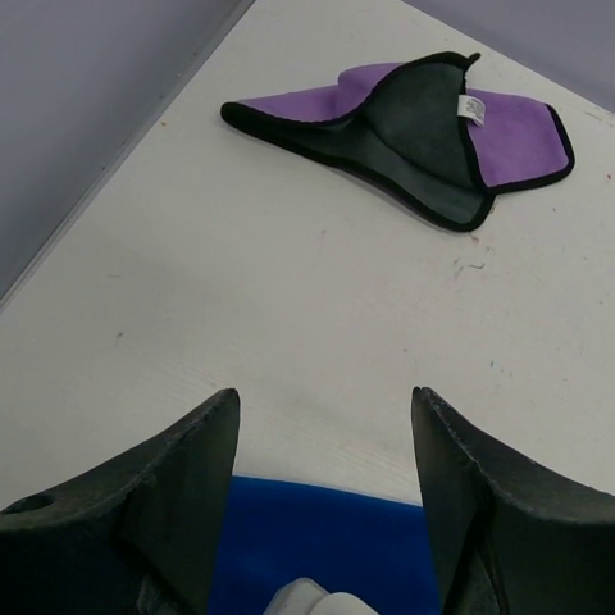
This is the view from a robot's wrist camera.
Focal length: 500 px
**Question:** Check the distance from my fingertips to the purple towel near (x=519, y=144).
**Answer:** 442 millimeters.

